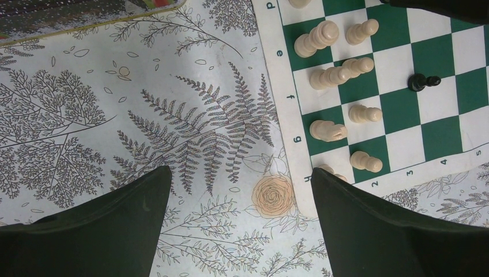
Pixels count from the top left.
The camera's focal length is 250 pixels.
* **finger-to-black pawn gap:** 18 centimeters.
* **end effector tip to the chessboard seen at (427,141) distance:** 19 centimeters.
